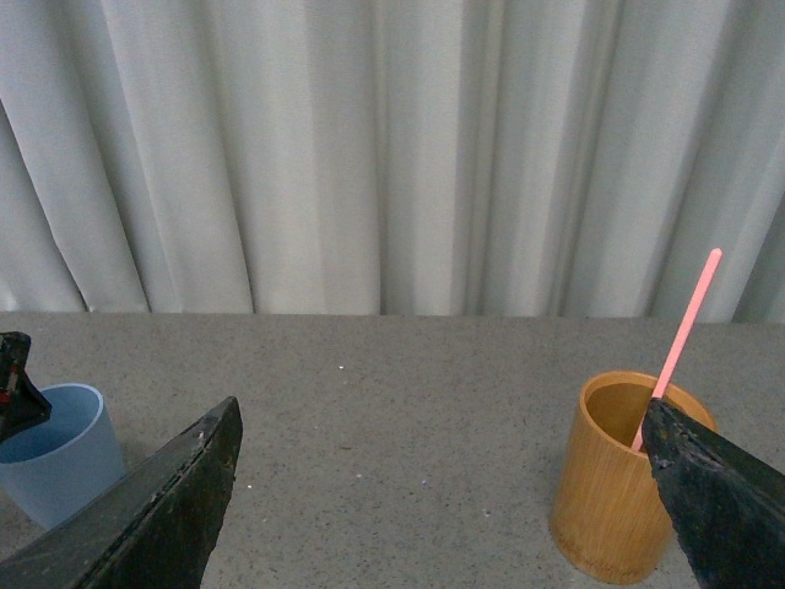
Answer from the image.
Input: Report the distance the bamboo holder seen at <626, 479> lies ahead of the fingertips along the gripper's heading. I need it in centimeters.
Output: 12.4 cm
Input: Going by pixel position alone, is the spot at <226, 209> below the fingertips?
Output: no
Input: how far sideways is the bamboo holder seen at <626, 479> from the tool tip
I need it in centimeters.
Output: 13.3 cm right
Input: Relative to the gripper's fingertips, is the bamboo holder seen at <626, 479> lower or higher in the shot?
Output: lower
